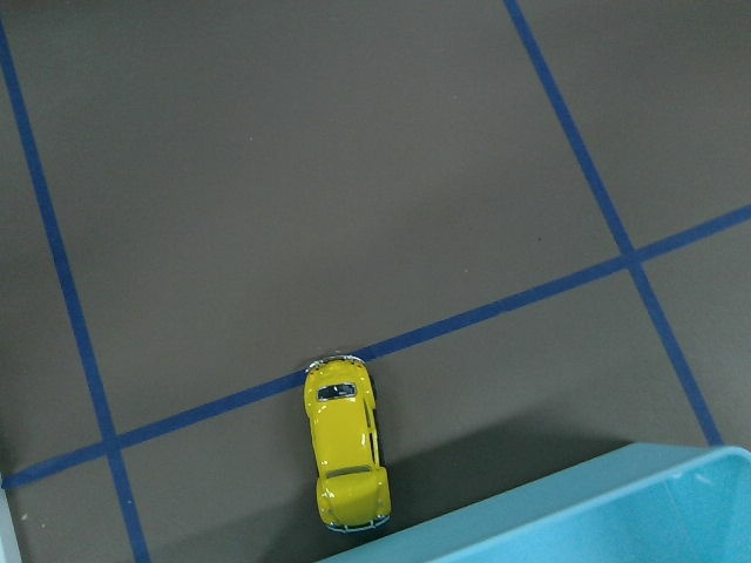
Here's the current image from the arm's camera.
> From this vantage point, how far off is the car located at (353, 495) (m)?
Close to 0.327 m.
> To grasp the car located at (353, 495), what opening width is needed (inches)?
My estimate is 1.6 in.
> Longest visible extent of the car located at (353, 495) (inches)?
That's around 4.2 in.
